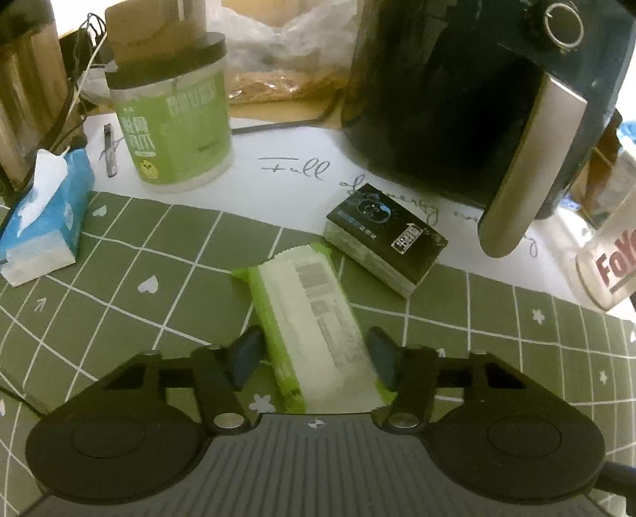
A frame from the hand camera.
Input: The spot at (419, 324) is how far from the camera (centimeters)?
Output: 18.4cm
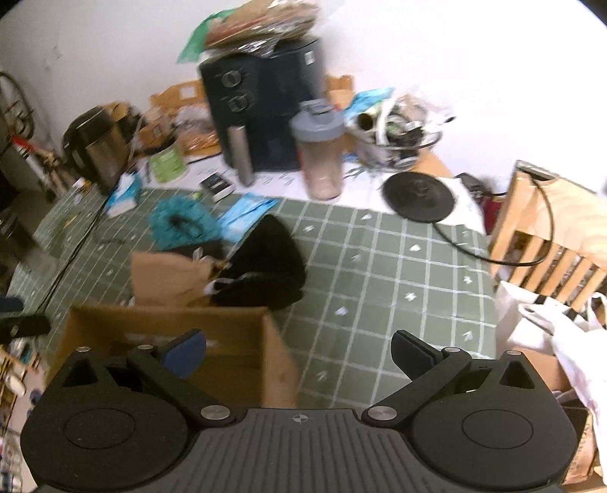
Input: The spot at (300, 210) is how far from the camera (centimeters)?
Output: 54.1cm
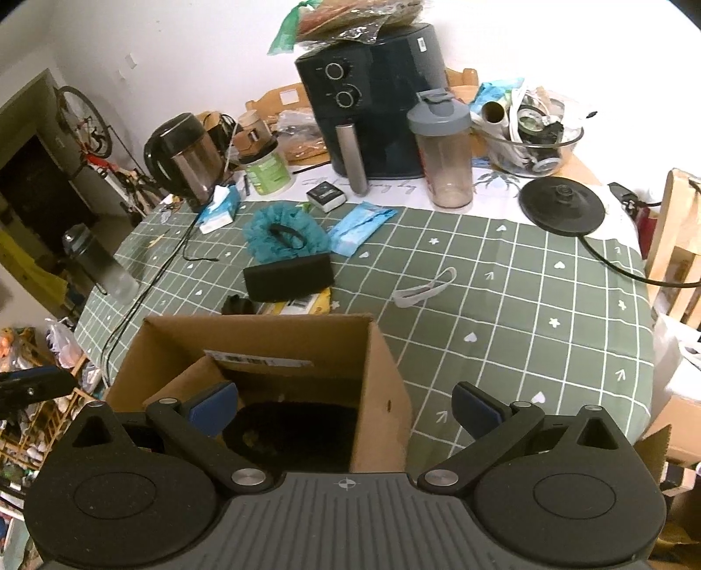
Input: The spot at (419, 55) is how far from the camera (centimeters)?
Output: 41.2cm
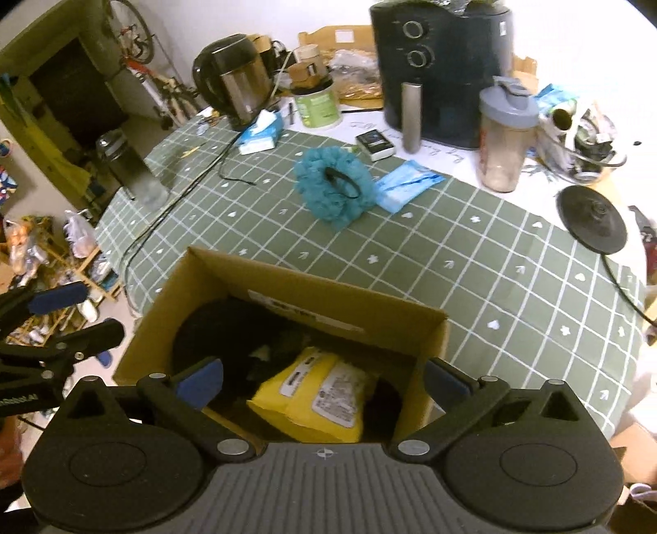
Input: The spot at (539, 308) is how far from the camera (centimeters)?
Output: 33.3cm
